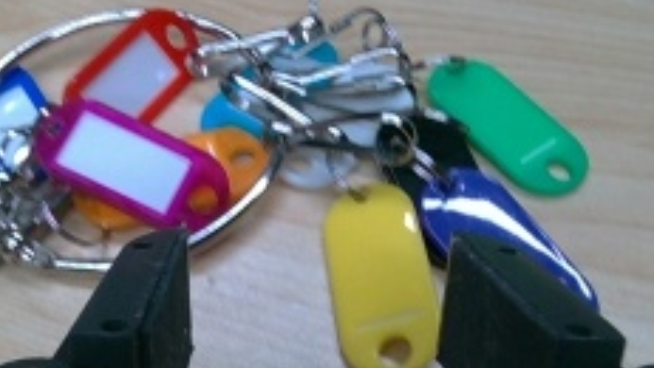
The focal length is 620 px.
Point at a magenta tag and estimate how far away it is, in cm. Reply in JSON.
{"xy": [103, 151], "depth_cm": 14.5}
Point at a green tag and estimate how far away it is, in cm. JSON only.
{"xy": [530, 145], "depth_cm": 15.4}
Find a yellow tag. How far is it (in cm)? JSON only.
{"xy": [380, 273], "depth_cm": 13.2}
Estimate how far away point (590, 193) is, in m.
0.150
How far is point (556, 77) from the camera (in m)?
0.171
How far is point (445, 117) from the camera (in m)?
0.145
